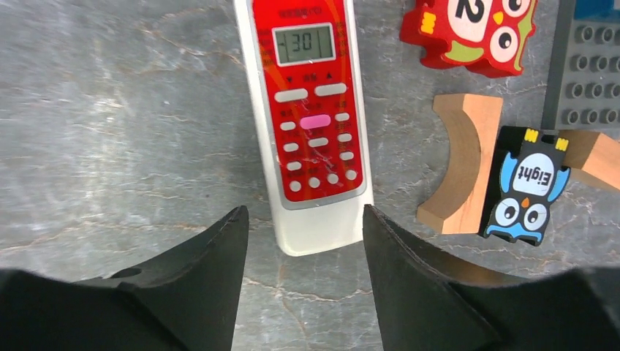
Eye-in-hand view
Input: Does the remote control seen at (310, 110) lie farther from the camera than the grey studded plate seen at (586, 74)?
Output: No
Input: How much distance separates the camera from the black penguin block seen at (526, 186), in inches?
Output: Approx. 7.4 in
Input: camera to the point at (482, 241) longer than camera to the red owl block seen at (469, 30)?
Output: Yes
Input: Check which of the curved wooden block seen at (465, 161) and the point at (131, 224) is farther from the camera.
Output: The curved wooden block seen at (465, 161)
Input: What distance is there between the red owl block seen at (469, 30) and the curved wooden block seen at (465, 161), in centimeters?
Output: Approx. 6.9 cm
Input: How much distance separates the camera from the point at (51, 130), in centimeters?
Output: Approx. 13.9 cm
